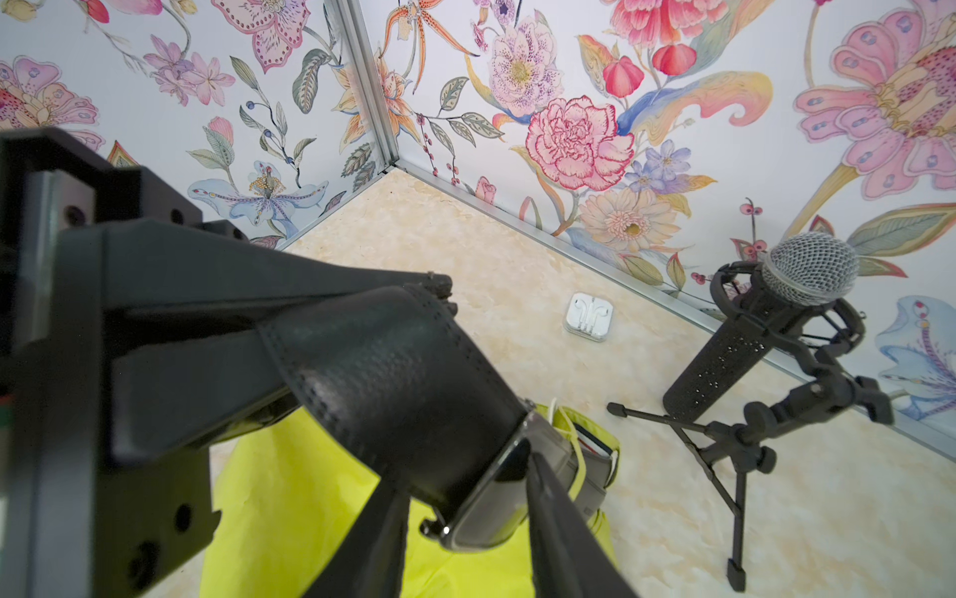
how far left-right is the black tripod relative to the hand
Roughly is fine. Use a full sentence.
The side offset from the fingertips to the black tripod works out to 23cm to the right.
How far forward, along the gripper's axis, is the black tripod from the tips of the jaws? Roughly is fine. Use a full sentence.
Looking down the gripper's axis, the fingertips are behind the black tripod by 10cm.
